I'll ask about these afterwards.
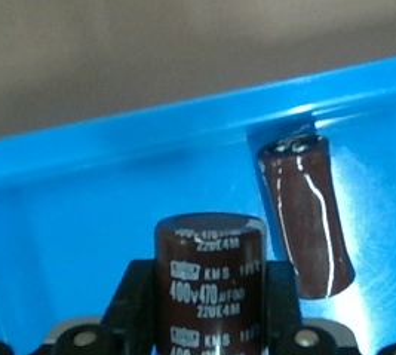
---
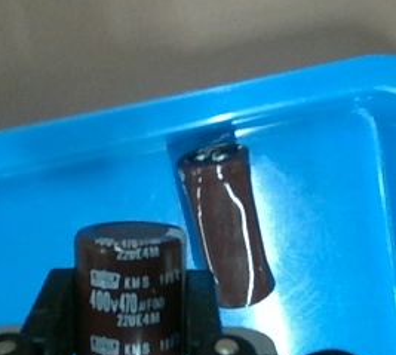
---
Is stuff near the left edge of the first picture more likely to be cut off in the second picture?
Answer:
yes
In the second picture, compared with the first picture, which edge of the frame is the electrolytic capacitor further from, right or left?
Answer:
right
